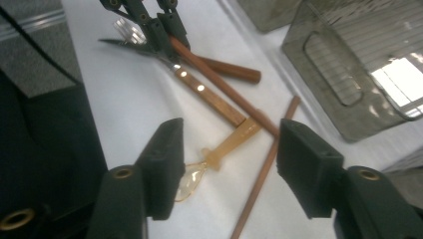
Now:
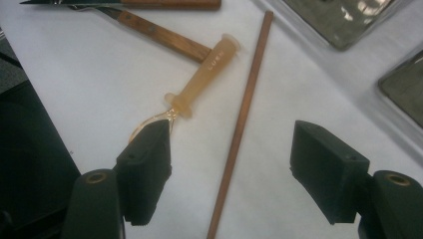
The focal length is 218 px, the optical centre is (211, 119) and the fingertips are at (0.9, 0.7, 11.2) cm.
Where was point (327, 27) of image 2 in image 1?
[341, 121]
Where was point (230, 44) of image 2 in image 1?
[262, 117]
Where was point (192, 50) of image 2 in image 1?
[230, 114]
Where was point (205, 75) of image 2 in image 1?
[237, 139]
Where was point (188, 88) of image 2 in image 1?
[221, 146]
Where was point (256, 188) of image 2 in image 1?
out of view
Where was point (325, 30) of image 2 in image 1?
[339, 123]
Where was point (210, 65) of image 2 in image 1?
[243, 133]
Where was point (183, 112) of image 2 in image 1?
[212, 165]
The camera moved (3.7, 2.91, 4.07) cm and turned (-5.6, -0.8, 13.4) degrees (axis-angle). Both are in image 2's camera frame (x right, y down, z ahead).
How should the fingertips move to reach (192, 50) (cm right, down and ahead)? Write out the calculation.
In image 1: (230, 114)
Lens distortion: small
With the camera's turn undone = (230, 114) rotated by (5.6, 0.8, -13.4) degrees = (229, 88)
Disparity in y = 88 - 50 = 38 px
Pixels from centre = 88 - 119 = -31 px
Depth = (focal length * move down - pixels from centre * move ahead) / disparity = (218 * 2.91 - (-31) * 4.07) / 38 = (634.38 - (-126.17)) / 38 = 760.55 / 38 = 20.0 cm
Right of the camera = (x - centre x) * depth / focal length = (192 - 211) * 20.0 / 218 = -1.7 cm
Down from the camera = (y - centre y) * depth / focal length = (50 - 119) * 20.0 / 218 = -6.3 cm
Offset = (right, down, depth) - fingertips = (-1.7, -6.3, 20.0) - (0.9, 0.7, 11.2) = (-2.6, -7.0, 8.8) cm
Would closing now pinch that exact spot? no
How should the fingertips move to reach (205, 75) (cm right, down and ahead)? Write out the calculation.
In image 1: (237, 139)
Lens distortion: small
With the camera's turn undone = (237, 139) rotated by (5.6, 0.8, -13.4) degrees = (241, 111)
Disparity in x = 241 - 205 = 36 px
Pixels from centre = 241 - 211 = 30 px
Depth = (focal length * move right - pixels from centre * move ahead) / disparity = (218 * 3.7 - 30 * 4.07) / 36 = (806.6 - 122.1) / 36 = 684.5 / 36 = 19.0 cm
Right of the camera = (x - centre x) * depth / focal length = (205 - 211) * 19.0 / 218 = -0.5 cm
Down from the camera = (y - centre y) * depth / focal length = (75 - 119) * 19.0 / 218 = -3.8 cm
Offset = (right, down, depth) - fingertips = (-0.5, -3.8, 19.0) - (0.9, 0.7, 11.2) = (-1.4, -4.5, 7.8) cm
Would closing now pinch that exact spot? no
